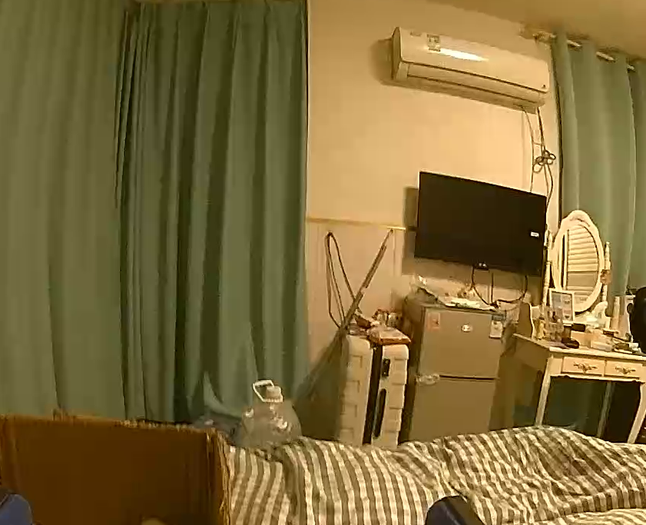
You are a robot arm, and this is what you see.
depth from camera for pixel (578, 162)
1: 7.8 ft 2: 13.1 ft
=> 1
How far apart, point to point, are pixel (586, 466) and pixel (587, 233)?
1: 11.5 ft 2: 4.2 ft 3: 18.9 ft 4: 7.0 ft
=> 4
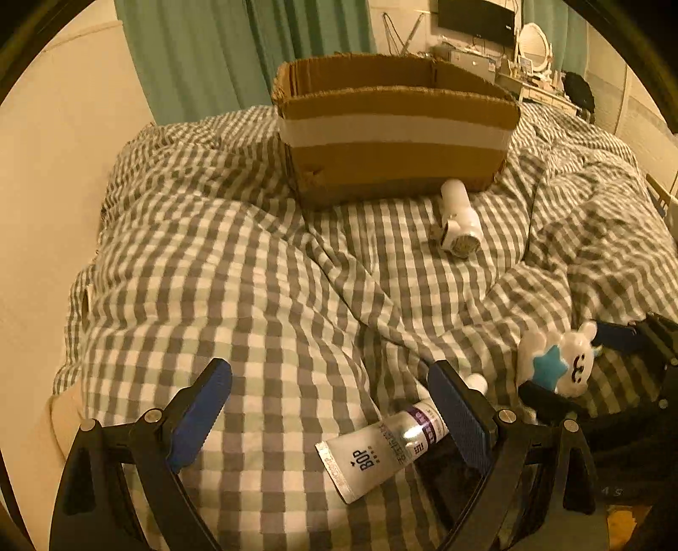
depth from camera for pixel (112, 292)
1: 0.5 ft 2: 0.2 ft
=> 1
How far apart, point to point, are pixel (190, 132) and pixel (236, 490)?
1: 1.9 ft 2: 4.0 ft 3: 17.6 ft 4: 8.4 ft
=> 1
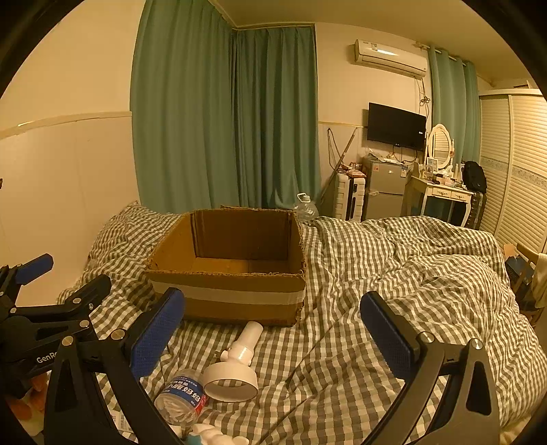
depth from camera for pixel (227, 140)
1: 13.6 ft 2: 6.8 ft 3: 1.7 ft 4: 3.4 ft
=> 2
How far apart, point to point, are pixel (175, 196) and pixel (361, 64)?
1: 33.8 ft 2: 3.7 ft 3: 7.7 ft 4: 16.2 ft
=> 3
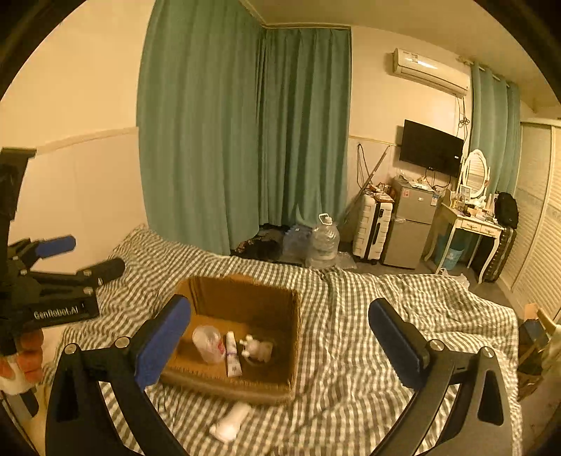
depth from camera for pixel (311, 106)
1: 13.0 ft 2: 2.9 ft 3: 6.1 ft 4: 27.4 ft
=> 3
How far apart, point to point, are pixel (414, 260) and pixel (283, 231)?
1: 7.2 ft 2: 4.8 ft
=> 2
